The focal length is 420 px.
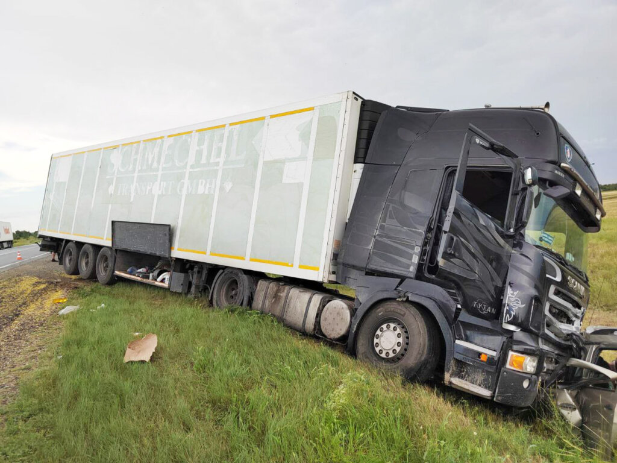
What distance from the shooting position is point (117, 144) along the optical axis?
35.0 ft

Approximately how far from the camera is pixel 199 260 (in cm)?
759

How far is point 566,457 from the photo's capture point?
312cm

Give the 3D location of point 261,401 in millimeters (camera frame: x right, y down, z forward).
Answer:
(-393, 1415, 3480)

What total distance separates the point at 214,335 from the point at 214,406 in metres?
1.71

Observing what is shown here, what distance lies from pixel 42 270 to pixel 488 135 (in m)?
15.6

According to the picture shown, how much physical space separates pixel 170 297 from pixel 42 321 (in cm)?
229

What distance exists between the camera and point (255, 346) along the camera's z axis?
193 inches

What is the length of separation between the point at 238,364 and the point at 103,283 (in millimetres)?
7874

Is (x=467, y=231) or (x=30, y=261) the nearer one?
(x=467, y=231)

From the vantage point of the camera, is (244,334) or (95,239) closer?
(244,334)

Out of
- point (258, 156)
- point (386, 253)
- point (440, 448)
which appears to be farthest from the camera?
point (258, 156)

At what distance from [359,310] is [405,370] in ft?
2.93

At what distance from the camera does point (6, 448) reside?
3201 mm

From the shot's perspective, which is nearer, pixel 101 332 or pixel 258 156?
pixel 101 332

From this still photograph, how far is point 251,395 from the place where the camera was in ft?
11.7

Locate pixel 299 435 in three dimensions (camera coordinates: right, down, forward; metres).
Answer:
(-0.07, 1.46, 3.00)

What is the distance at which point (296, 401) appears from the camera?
3.46 metres

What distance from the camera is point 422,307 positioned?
4.39 meters

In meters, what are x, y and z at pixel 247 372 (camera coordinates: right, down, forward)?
(-0.61, 1.41, 4.20)

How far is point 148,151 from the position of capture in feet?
30.9

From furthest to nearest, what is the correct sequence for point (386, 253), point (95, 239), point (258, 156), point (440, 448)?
1. point (95, 239)
2. point (258, 156)
3. point (386, 253)
4. point (440, 448)

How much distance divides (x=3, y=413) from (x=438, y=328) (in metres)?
4.16
